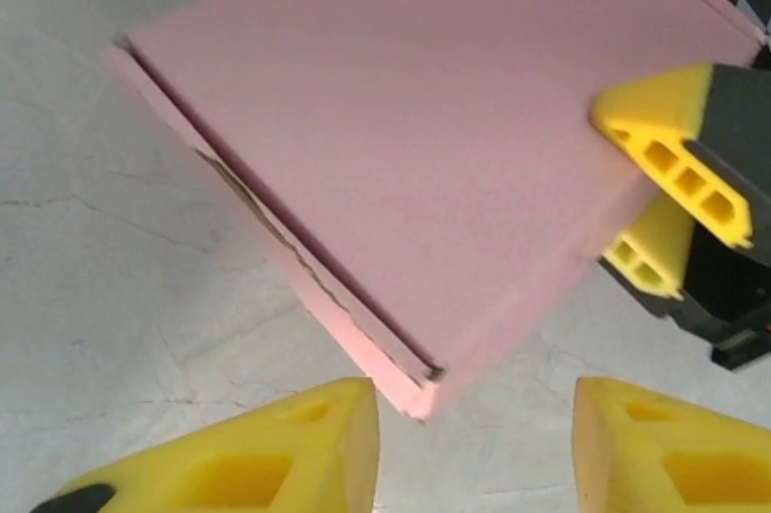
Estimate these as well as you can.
Can you see if the box at (x=430, y=92) is left of the fingertips?
(a) Yes
(b) No
Answer: a
How far should the end effector advance along its axis to be level with the box at (x=430, y=92)?
(a) 0.436 metres
(b) 0.127 metres
(c) 0.192 metres
(d) 0.289 metres
Answer: b
